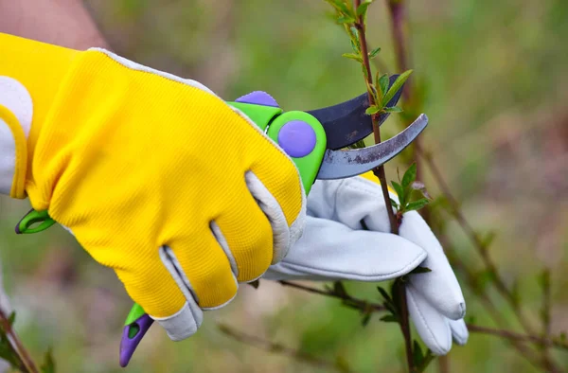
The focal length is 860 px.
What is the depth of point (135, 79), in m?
0.42
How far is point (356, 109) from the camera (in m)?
0.43
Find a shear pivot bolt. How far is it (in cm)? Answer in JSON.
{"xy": [297, 138], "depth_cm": 43.1}
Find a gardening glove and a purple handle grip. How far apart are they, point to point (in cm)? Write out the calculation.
Gardening glove: at (377, 256), depth ~ 43.1 cm
Purple handle grip: at (134, 341), depth ~ 43.3 cm
Difference in the image plane ~ 12.9 cm
Depth difference = 43.3 - 43.1 = 0.2 cm
Straight-line distance = sqrt(difference in the image plane**2 + depth difference**2) = sqrt(12.9**2 + 0.2**2) = 12.9 cm
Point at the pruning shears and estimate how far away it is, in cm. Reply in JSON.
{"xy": [305, 151], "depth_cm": 43.1}
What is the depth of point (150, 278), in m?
0.41
